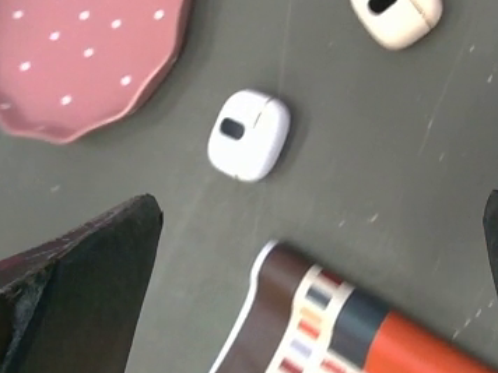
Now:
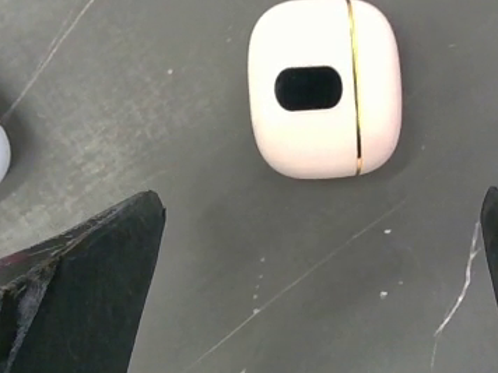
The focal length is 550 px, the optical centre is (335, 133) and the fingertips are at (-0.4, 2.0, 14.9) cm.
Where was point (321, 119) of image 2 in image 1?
[395, 10]
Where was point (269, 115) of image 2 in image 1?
[371, 22]
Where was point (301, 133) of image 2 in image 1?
[391, 23]
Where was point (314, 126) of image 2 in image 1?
[394, 16]
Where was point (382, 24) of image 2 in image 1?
out of view
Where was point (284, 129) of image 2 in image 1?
[382, 25]
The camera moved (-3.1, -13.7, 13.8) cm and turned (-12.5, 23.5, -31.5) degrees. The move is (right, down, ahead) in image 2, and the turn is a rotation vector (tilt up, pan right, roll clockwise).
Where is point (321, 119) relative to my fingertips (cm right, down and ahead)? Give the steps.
Same point in image 1: (395, 10)
Lens distortion: small
Corrected for the turn = (395, 10) rotated by (12.5, -23.5, 31.5) degrees = (269, -131)
Parallax in y = -131 − 119 = -250 px
Pixels from centre = -131 − 133 = -264 px
Depth = (focal length × move down − pixels from centre × move ahead) / parallax = (550 × (-13.7) − (-264) × 13.8) / (-250) = (-7535 − (-3643.2)) / (-250) = -3891.8 / (-250) = 15.6 cm
Right of the camera = (x − centre x) × depth / focal length = (321 − 335) × 15.6 / 550 = -0.4 cm
Down from the camera = (y − centre y) × depth / focal length = (119 − 133) × 15.6 / 550 = -0.4 cm
From the fingertips = (right, down, depth) − fingertips = (-0.4, -0.4, 15.6) − (-0.4, 2.0, 14.9) = (0.0, -2.4, 0.7) cm
If I closed now, would that point be between the fingertips? no
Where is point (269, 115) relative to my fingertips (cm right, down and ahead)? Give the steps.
Same point in image 1: (371, 22)
Lens distortion: small
Corrected for the turn = (371, 22) rotated by (12.5, -23.5, 31.5) degrees = (240, -137)
Parallax in y = -137 − 115 = -252 px
Pixels from centre = -137 − 133 = -270 px
Depth = (focal length × move down − pixels from centre × move ahead) / parallax = (550 × (-13.7) − (-270) × 13.8) / (-252) = (-7535 − (-3726)) / (-252) = -3809 / (-252) = 15.1 cm
Right of the camera = (x − centre x) × depth / focal length = (269 − 335) × 15.1 / 550 = -1.8 cm
Down from the camera = (y − centre y) × depth / focal length = (115 − 133) × 15.1 / 550 = -0.5 cm
From the fingertips = (right, down, depth) − fingertips = (-1.8, -0.5, 15.1) − (-0.4, 2.0, 14.9) = (-1.4, -2.5, 0.2) cm
If I closed now, would that point be between the fingertips? no
